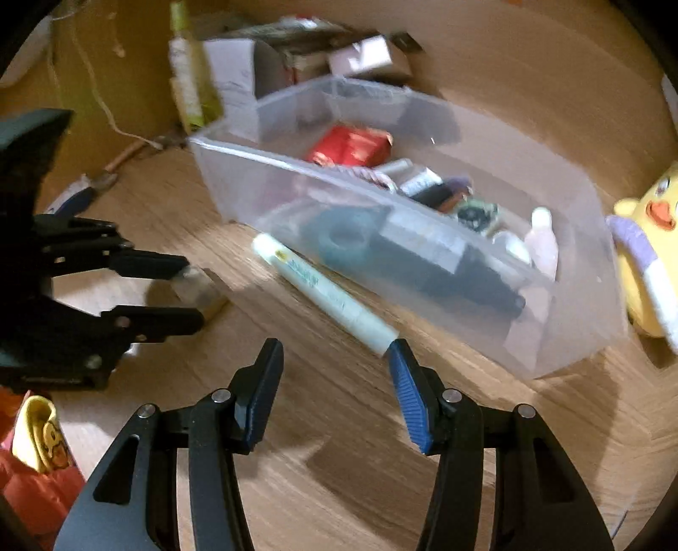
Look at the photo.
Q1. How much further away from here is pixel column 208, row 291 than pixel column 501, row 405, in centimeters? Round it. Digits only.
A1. 4

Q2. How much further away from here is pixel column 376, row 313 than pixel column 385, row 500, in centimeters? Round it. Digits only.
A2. 6

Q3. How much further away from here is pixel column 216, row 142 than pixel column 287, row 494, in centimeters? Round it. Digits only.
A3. 3

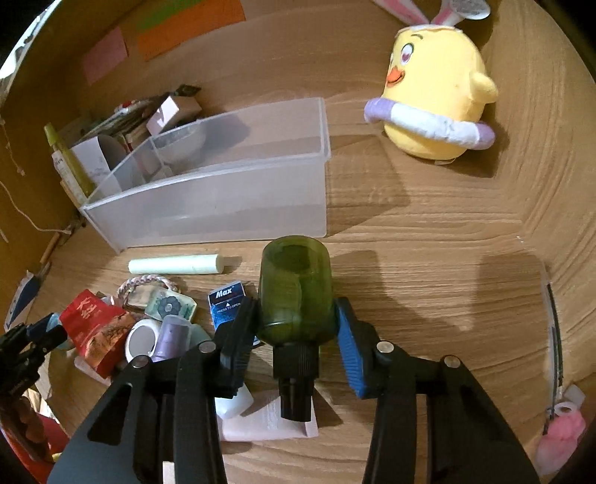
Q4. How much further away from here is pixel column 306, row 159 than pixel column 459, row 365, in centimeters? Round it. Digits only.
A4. 7

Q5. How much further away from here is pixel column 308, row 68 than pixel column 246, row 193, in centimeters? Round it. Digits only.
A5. 12

